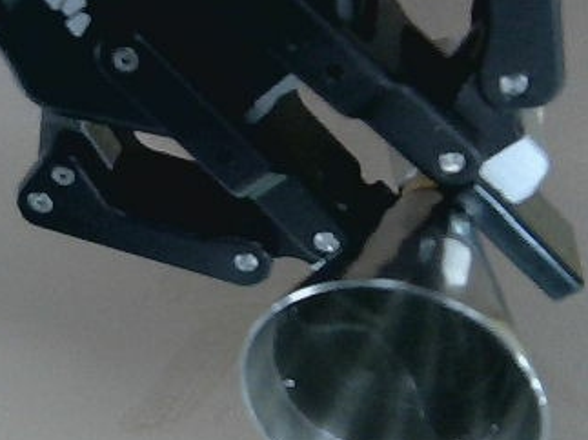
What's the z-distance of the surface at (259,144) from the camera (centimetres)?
Approximately 17.0 cm.
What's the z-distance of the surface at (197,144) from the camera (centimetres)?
About 16.8 cm from the camera.
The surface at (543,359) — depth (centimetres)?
Its depth is about 50.6 cm.
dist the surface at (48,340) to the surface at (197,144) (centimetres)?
Just about 45.4 cm.
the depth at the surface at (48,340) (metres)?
It's roughly 0.582 m from the lens.
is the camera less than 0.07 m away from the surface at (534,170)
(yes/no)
no
